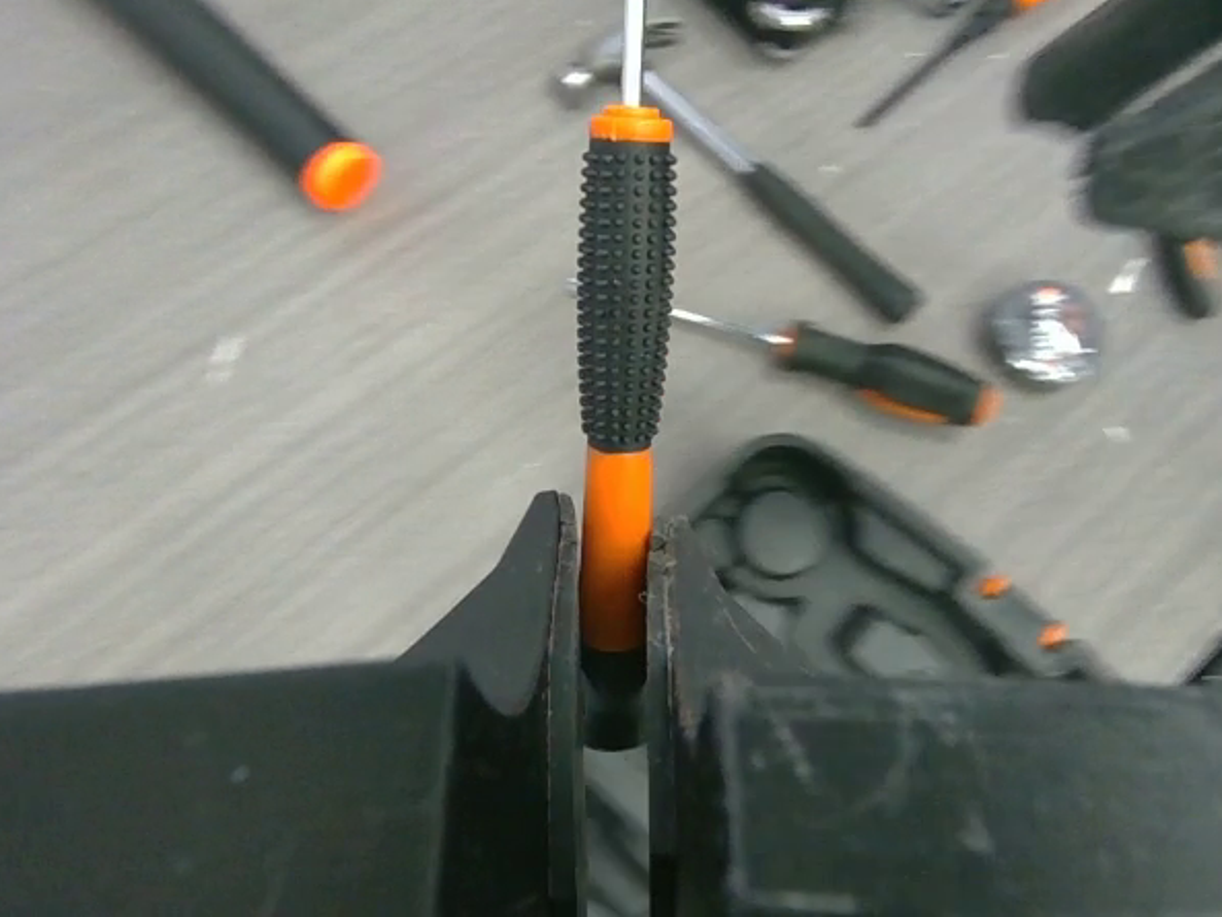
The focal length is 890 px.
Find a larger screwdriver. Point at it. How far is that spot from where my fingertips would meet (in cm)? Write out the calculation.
Where the fingertips would meet: pixel (621, 533), depth ≈ 14.9 cm
Larger screwdriver: pixel (625, 176), depth ≈ 11.5 cm
Forward = object depth − fingertip depth = 11.5 − 14.9 = -3.4 cm
Right of the fingertips ≈ 0.1 cm
Down from the fingertips ≈ -5.0 cm
Total distance = √(forward² + right² + down²) = √((-3.4)² + 0.1² + (-5.0)²) = 6.0 cm
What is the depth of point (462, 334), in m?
0.413
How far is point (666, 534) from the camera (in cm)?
12.5
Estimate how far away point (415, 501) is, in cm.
38.7
